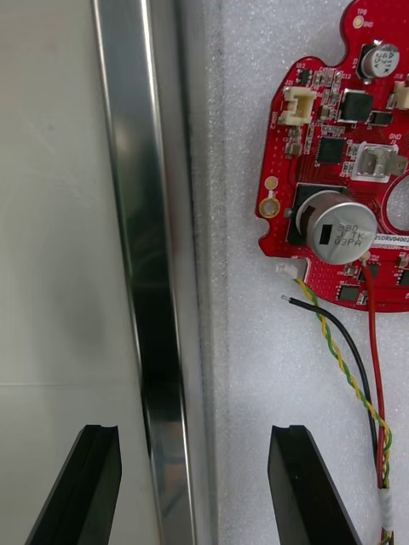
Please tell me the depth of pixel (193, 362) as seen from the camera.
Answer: roughly 4.0 in
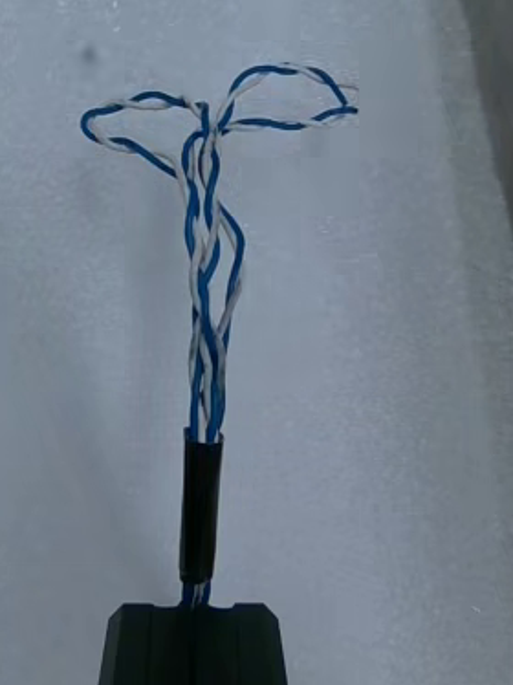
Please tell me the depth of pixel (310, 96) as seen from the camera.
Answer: roughly 5.5 in
